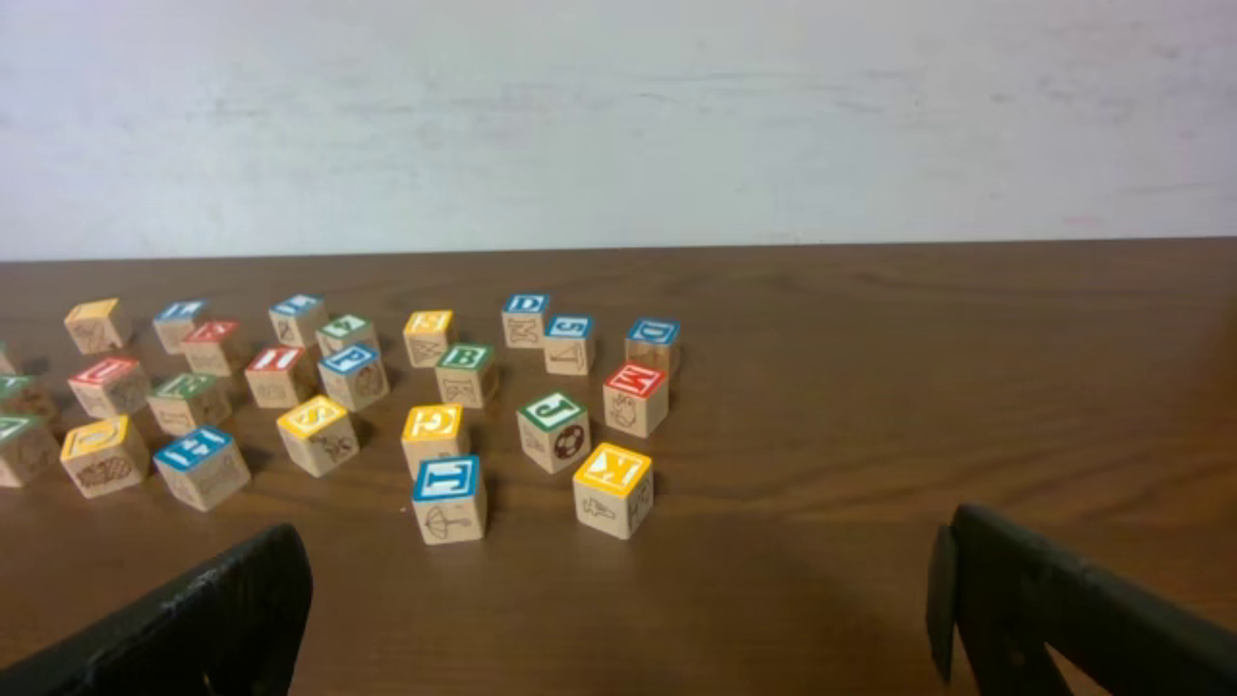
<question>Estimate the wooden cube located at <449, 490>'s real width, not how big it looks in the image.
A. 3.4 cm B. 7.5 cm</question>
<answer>A</answer>
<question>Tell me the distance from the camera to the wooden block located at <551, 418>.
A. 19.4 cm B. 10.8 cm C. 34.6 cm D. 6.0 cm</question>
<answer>C</answer>
